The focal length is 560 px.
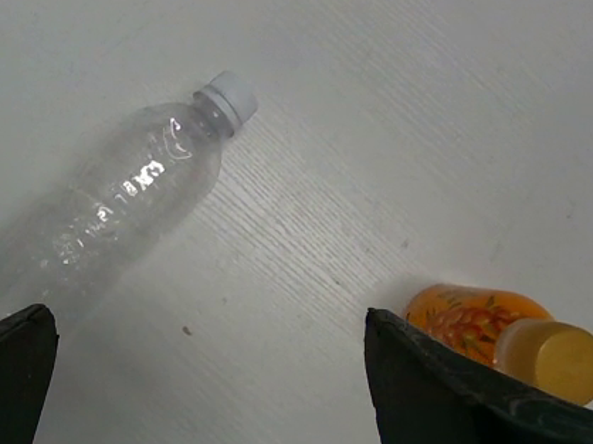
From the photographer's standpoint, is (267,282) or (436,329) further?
(267,282)

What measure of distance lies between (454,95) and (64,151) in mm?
255

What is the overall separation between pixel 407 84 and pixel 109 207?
0.685 ft

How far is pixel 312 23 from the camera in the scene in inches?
14.52

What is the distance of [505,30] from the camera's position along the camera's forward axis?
0.40 m

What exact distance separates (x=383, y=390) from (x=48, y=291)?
25.4 cm

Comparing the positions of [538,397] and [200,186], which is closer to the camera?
[538,397]

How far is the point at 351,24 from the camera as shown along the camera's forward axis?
14.75 inches

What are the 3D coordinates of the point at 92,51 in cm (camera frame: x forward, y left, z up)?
(33.5, 12.5, 10.5)

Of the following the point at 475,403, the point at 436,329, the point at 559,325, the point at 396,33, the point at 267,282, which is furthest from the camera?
the point at 396,33

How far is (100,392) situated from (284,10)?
0.876 feet

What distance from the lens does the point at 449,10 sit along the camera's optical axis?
15.39 inches

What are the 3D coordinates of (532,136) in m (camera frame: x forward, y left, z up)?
(0.401, -0.158, 0.057)

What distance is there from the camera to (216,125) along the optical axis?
0.34 meters

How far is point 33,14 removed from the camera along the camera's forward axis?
1.075 feet

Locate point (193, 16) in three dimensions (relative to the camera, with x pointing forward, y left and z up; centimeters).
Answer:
(35.1, 6.5, 12.9)

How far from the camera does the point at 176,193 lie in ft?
1.12

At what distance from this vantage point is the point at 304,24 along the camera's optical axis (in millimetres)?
367

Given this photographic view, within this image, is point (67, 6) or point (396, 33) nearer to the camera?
point (67, 6)

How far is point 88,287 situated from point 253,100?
0.15 meters

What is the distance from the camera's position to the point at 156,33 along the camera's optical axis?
345mm

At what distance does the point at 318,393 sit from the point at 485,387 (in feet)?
0.91

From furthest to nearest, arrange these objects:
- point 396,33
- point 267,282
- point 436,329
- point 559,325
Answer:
point 396,33, point 267,282, point 436,329, point 559,325
